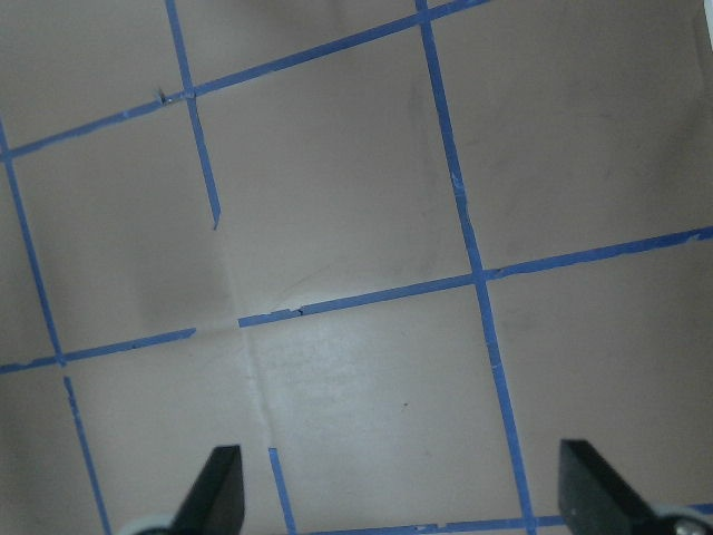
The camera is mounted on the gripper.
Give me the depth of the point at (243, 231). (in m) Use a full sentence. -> Looking through the camera, the point at (243, 231) is about 0.529 m away.
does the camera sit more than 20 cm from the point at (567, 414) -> yes
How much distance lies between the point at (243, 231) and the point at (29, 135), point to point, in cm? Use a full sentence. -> Taking depth into account, the point at (243, 231) and the point at (29, 135) are 28.1 cm apart.
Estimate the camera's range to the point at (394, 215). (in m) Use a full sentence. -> From the viewpoint of this photo, the point at (394, 215) is 0.491 m away.
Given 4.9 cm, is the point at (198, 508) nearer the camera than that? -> no
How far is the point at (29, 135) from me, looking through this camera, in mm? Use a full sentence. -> The range from the camera to the point at (29, 135) is 578 mm.
